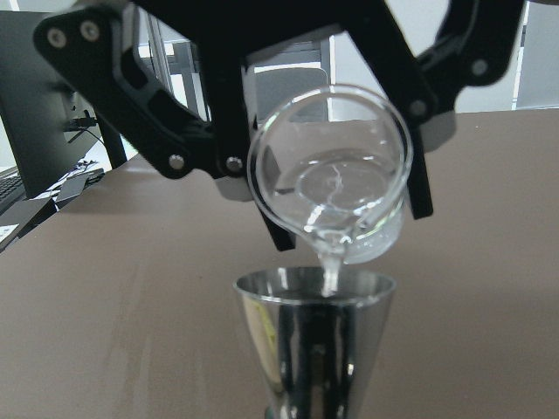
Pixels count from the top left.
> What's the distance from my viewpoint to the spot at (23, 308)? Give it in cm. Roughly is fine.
about 49 centimeters
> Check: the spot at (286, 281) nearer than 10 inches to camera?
yep
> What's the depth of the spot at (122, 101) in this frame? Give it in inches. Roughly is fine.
about 4 inches
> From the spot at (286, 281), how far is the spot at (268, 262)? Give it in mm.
about 400 millimeters
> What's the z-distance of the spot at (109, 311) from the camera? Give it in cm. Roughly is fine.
about 47 centimeters
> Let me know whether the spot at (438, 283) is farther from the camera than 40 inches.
nope
